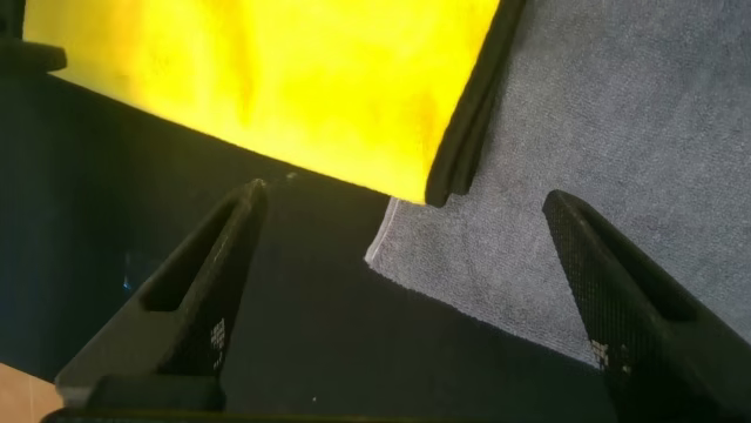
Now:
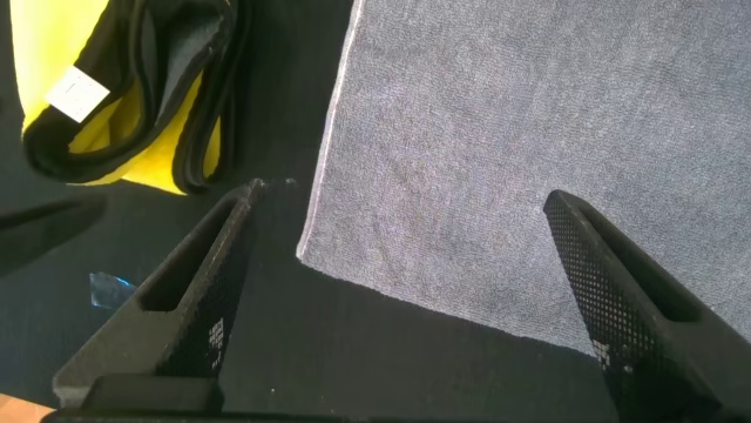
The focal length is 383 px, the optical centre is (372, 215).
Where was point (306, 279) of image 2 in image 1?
[373, 285]
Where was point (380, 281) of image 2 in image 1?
[461, 297]
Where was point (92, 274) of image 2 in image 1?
[127, 253]
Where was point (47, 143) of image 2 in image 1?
moved
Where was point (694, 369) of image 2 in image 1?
on the gripper
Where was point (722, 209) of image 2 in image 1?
out of view
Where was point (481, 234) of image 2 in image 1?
hidden
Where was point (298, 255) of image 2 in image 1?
[367, 259]
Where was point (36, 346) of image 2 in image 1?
[57, 324]
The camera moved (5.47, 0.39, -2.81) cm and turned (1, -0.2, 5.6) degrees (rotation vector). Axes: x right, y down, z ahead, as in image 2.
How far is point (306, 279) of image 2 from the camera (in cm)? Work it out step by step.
Same point in image 1: (373, 285)
Lens distortion: small
Without the rotation = (373, 285) rotated by (-1, 0.2, -5.6) degrees = (382, 291)
Parallax in x = 382 - 306 = 76 px
Pixels from centre = 382 - 372 = 10 px
Depth = (focal length * move right - pixels from centre * move ahead) / parallax = (383 * 5.47 - 10 * (-2.81)) / 76 = (2095.01 - (-28.1)) / 76 = 2123.11 / 76 = 27.9 cm
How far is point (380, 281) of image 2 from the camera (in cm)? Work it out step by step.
Same point in image 1: (461, 297)
Lens distortion: small
Without the rotation = (461, 297) rotated by (-1, 0.2, -5.6) degrees = (471, 295)
Parallax in x = 471 - 380 = 91 px
Pixels from centre = 471 - 372 = 99 px
Depth = (focal length * move right - pixels from centre * move ahead) / parallax = (383 * 5.47 - 99 * (-2.81)) / 91 = (2095.01 - (-278.19)) / 91 = 2373.2 / 91 = 26.1 cm
